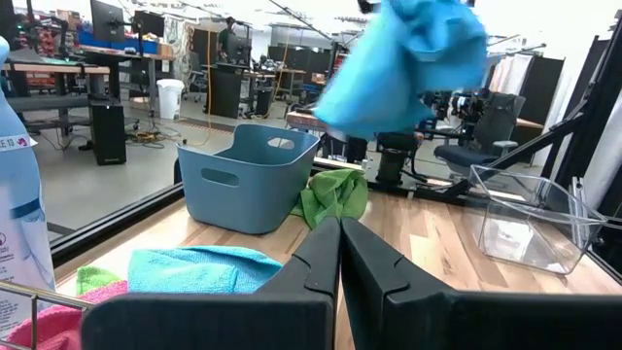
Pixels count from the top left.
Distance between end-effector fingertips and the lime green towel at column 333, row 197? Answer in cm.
Close to 43.4 centimetres.
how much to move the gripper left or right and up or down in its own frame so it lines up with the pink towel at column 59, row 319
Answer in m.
Go 0.182 metres to the left and 0.107 metres down.
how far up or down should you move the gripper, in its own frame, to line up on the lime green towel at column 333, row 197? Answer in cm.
Go 16.2 centimetres down.
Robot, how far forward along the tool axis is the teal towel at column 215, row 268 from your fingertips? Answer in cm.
10.4 centimetres or so.
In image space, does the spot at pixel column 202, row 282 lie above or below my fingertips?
The spot at pixel column 202, row 282 appears below the fingertips in the shot.
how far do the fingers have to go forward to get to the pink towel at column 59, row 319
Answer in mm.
68 millimetres more.
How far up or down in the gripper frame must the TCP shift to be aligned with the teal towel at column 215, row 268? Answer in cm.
The TCP, moving up or down in the tool frame to center on the teal towel at column 215, row 268, needs to go 9.1 centimetres down.
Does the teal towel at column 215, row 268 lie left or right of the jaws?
Left, I think.
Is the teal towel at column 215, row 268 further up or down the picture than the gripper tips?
The teal towel at column 215, row 268 is further down in the picture.
